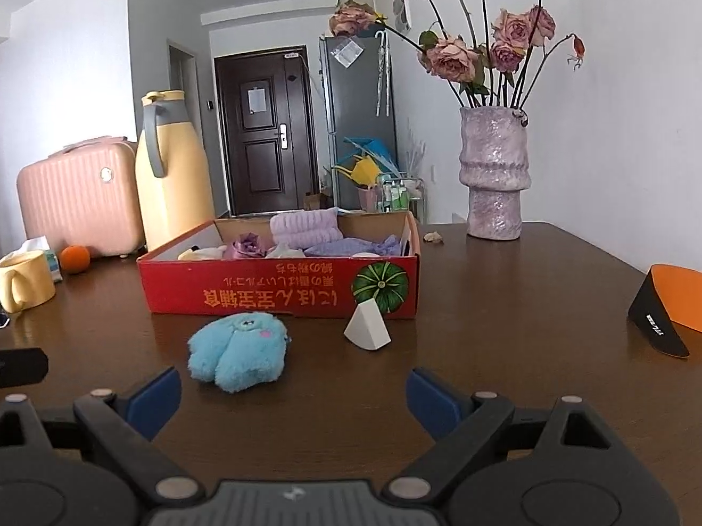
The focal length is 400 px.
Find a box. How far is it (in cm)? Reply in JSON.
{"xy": [313, 287], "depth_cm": 40.4}
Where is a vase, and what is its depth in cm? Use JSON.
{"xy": [494, 157], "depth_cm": 58.1}
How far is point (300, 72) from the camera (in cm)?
433.6
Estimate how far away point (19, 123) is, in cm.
265.6
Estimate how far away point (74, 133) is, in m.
2.659
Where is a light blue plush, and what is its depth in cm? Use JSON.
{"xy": [239, 351], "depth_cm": 31.0}
